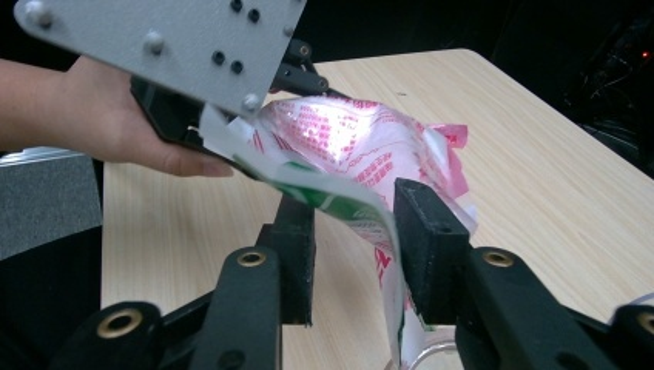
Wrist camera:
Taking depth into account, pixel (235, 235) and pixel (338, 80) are 29.4 centimeters apart.
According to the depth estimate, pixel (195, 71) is 11.0 centimeters from the camera.
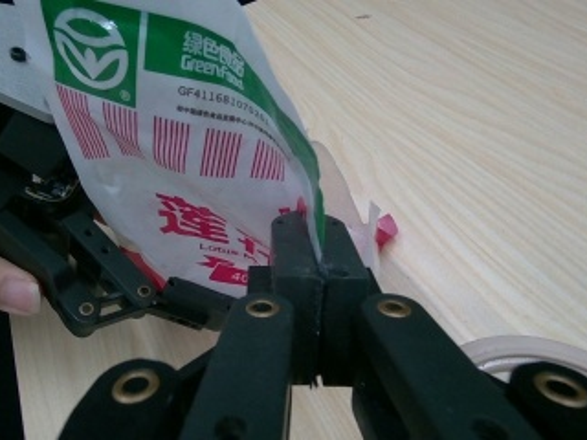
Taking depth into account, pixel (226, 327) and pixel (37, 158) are 11.7 centimeters apart.
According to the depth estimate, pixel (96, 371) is 21.6 centimeters from the camera.
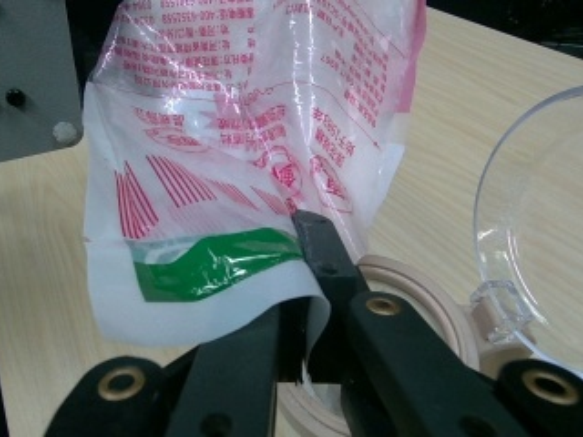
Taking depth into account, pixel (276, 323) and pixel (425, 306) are 11.3 centimeters apart.
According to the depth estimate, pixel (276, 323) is 6.9 centimeters from the camera.
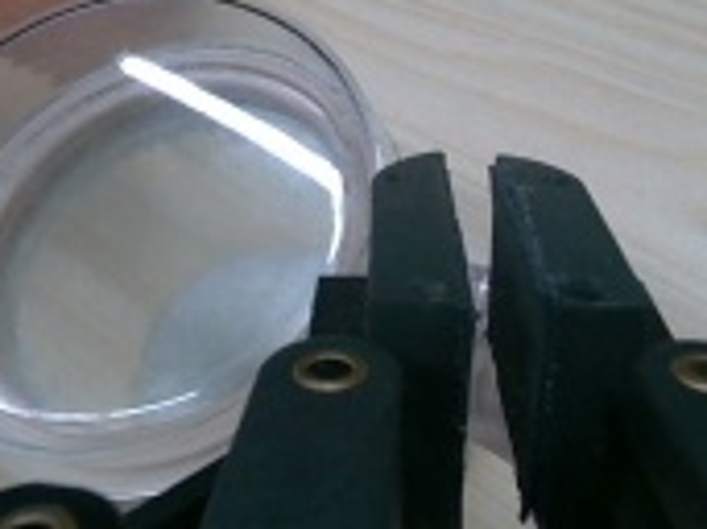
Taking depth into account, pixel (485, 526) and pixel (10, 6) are 24.5 centimeters apart.
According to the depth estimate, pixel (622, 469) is 7.7 centimeters from the camera.
